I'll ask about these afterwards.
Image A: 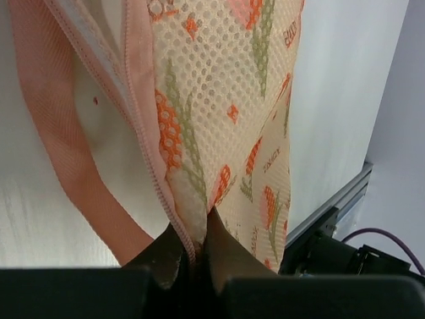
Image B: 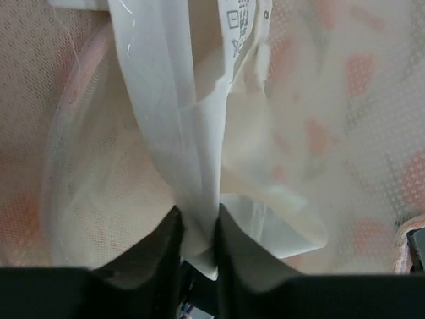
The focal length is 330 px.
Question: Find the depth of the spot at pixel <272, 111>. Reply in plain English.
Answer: From the lens, the spot at pixel <272, 111> is about 18.8 cm away.

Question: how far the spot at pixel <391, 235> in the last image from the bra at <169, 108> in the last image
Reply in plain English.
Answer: From the spot at pixel <391, 235> in the last image to the bra at <169, 108> in the last image it is 11.7 cm.

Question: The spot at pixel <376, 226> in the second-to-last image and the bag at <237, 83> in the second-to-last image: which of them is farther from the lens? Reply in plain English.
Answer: Of the two, the spot at pixel <376, 226> in the second-to-last image and the bag at <237, 83> in the second-to-last image, the farther is the spot at pixel <376, 226> in the second-to-last image.

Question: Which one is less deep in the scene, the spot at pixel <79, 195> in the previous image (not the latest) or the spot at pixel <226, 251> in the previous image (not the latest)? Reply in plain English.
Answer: Of the spot at pixel <79, 195> in the previous image (not the latest) and the spot at pixel <226, 251> in the previous image (not the latest), the one in front from the camera's view is the spot at pixel <226, 251> in the previous image (not the latest).

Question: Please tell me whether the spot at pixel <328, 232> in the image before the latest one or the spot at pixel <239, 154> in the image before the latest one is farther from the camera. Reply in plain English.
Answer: Between the spot at pixel <328, 232> in the image before the latest one and the spot at pixel <239, 154> in the image before the latest one, the object deeper in the scene is the spot at pixel <328, 232> in the image before the latest one.

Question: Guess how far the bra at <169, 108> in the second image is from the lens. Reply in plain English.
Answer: Along the camera's viewing axis, the bra at <169, 108> in the second image is 11.6 cm out.

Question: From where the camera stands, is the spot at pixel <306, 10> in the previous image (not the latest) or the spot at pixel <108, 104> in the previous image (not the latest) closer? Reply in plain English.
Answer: Of the spot at pixel <306, 10> in the previous image (not the latest) and the spot at pixel <108, 104> in the previous image (not the latest), the lower depth value goes to the spot at pixel <108, 104> in the previous image (not the latest).

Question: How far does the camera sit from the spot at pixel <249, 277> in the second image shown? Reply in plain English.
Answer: Measured from the camera, the spot at pixel <249, 277> in the second image shown is 7.1 cm away.

